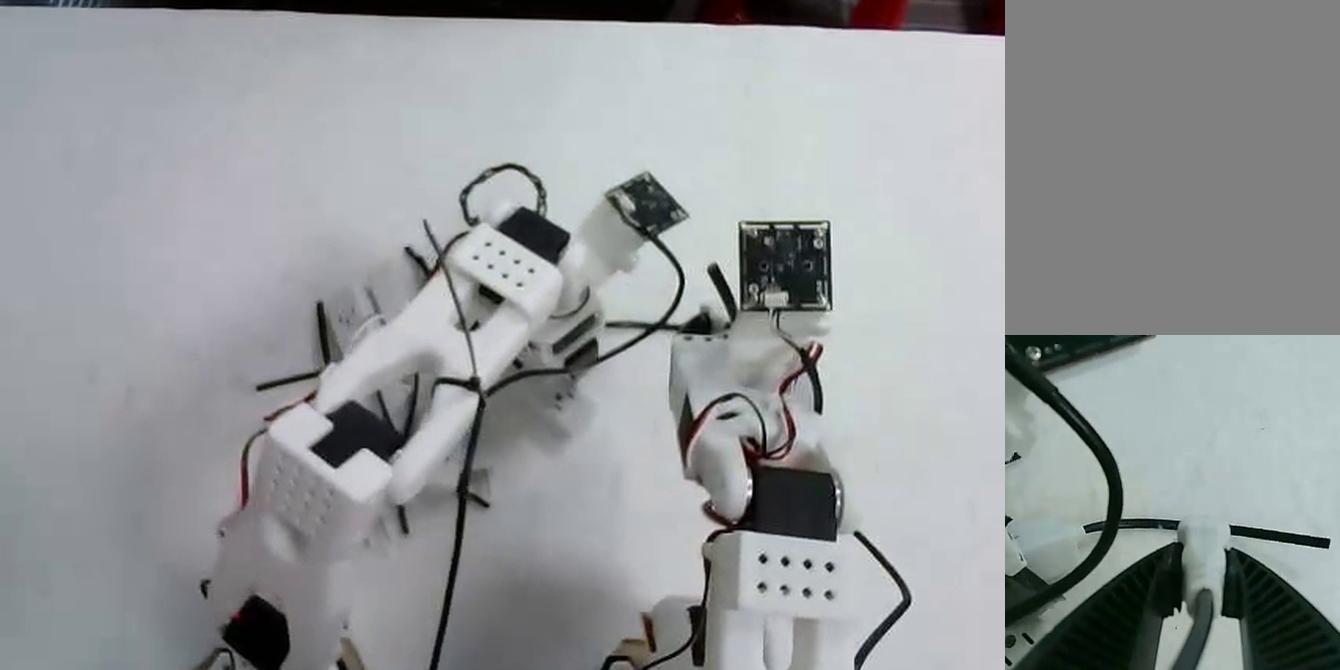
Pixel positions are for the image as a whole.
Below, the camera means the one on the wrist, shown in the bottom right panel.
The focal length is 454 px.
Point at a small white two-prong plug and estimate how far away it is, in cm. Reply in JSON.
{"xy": [1203, 540], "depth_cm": 13.2}
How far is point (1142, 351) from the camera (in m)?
0.29
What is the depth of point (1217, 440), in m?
0.27
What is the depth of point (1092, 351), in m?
0.29
